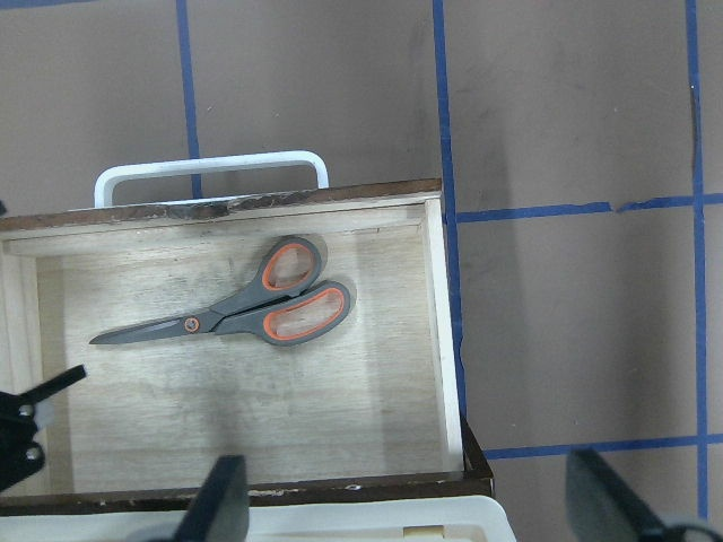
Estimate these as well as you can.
- pixel column 416, row 369 camera distance (centimetres): 39.4
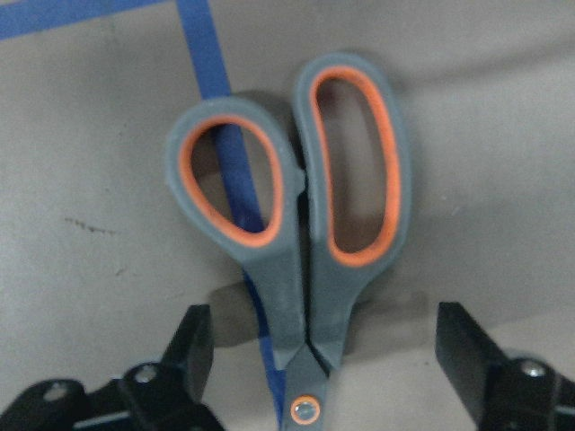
- pixel column 100, row 352 camera distance (centimetres): 15.0
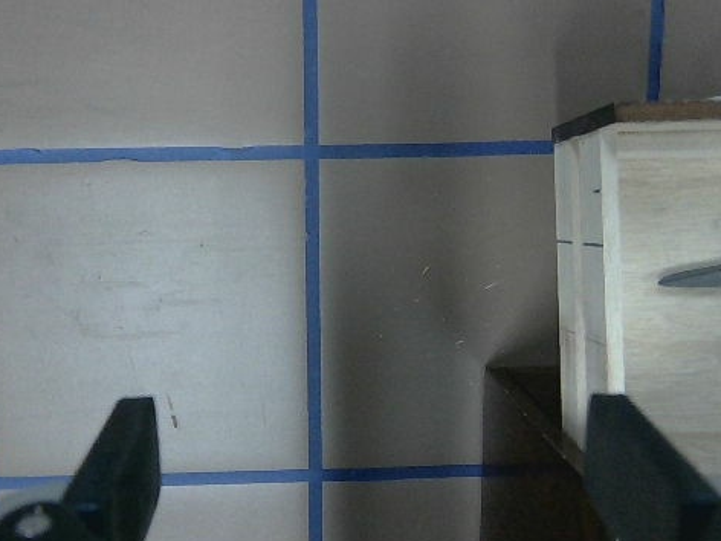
- pixel column 665, row 26 camera distance (centimetres): 49.0
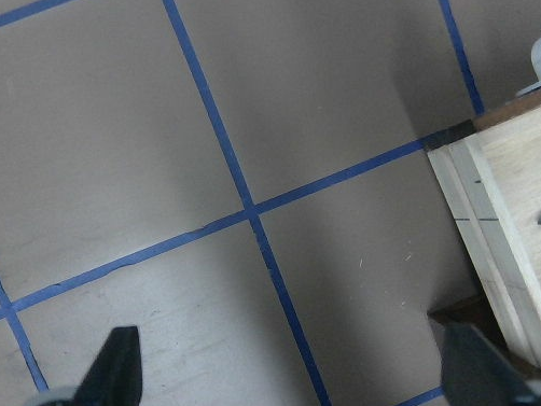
- pixel column 536, row 315 camera distance (centimetres): 32.7
